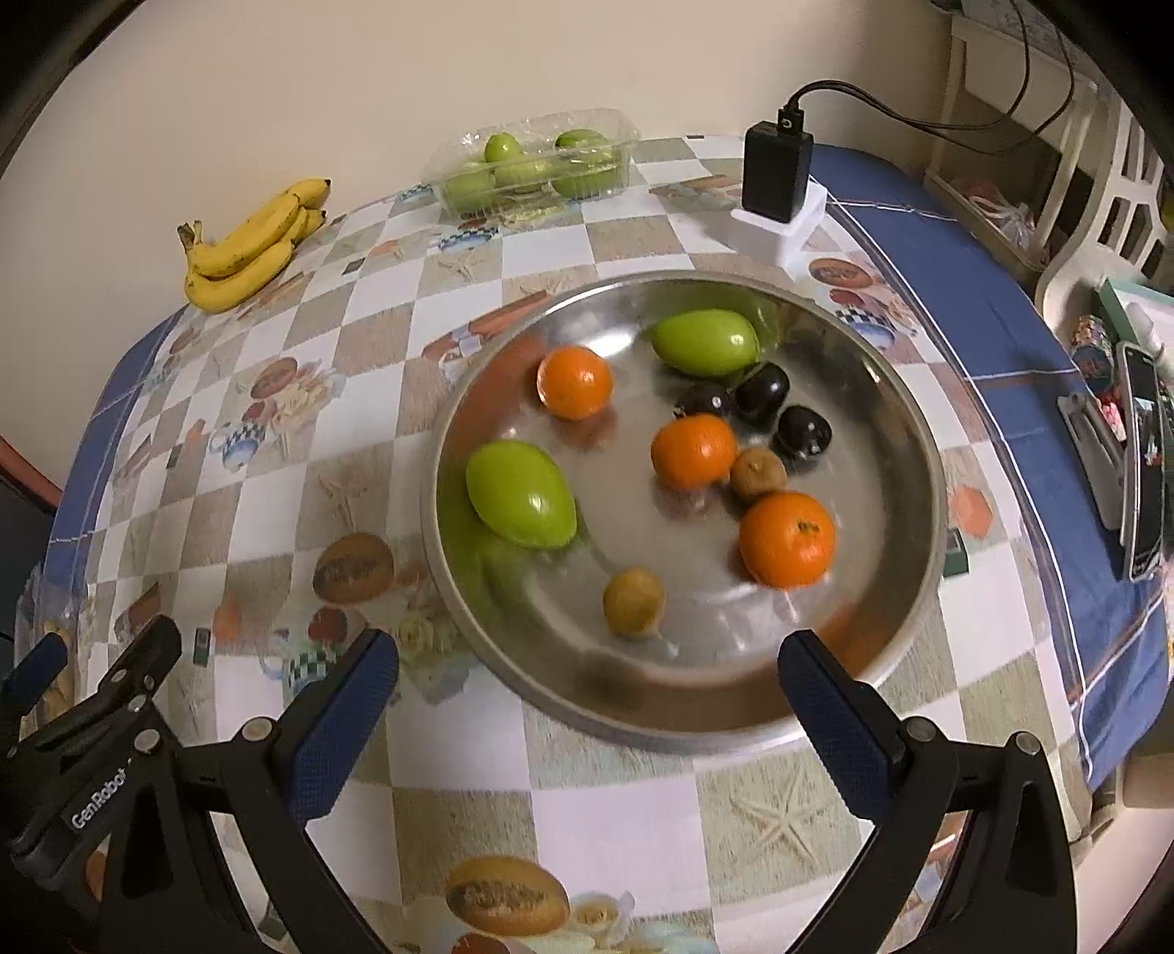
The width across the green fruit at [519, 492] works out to 3.9 cm.
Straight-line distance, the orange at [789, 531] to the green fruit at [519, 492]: 10.6 cm.
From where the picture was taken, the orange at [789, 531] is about 15.6 cm away.
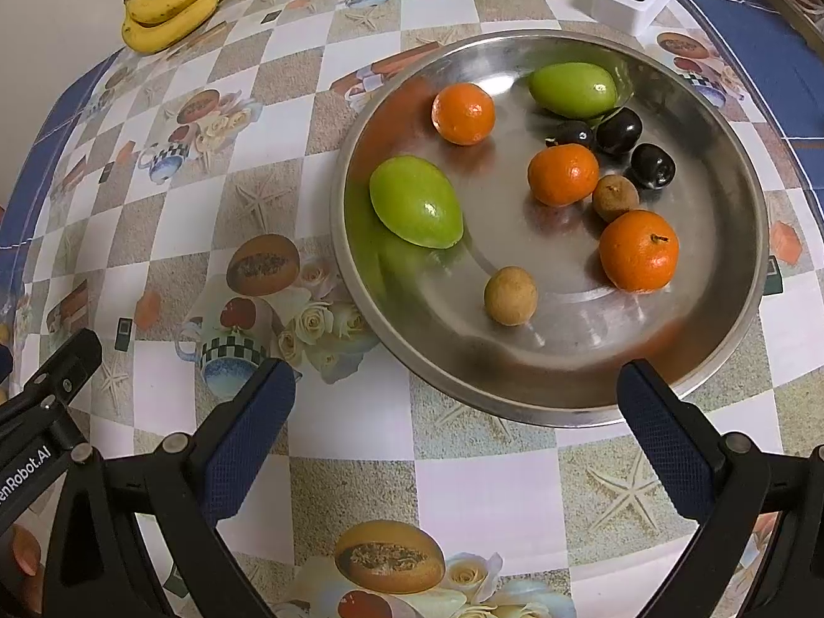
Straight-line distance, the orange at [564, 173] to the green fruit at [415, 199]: 7.2 cm.
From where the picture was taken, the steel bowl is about 16.9 cm away.
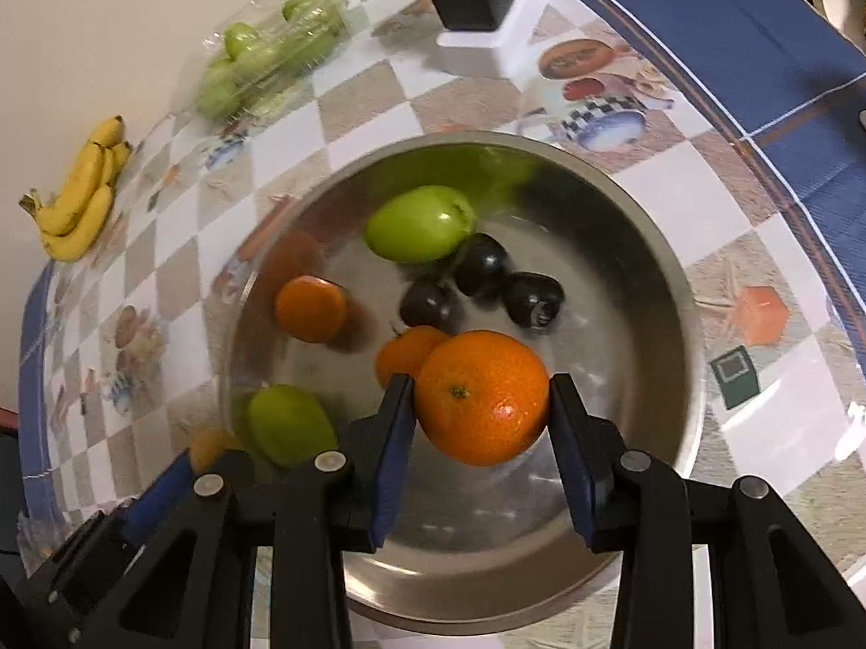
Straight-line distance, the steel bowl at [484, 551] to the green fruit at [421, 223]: 15.6 cm.
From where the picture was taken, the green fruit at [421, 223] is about 18.4 cm away.
